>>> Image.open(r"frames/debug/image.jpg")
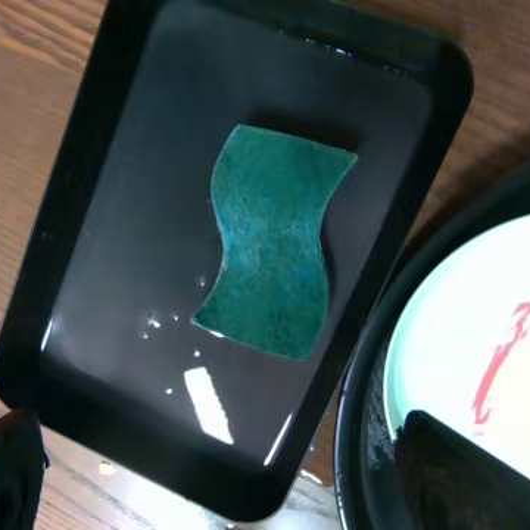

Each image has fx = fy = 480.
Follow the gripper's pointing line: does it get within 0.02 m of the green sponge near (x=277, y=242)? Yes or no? no
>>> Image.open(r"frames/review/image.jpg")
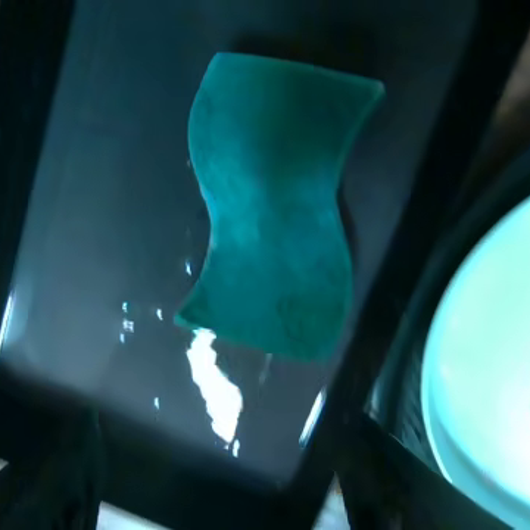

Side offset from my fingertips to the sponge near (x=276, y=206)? Best guess: 0.023 m to the right.
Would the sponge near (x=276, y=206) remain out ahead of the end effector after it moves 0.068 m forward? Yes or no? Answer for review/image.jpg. yes
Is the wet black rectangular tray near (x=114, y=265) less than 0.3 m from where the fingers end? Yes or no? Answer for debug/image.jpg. yes
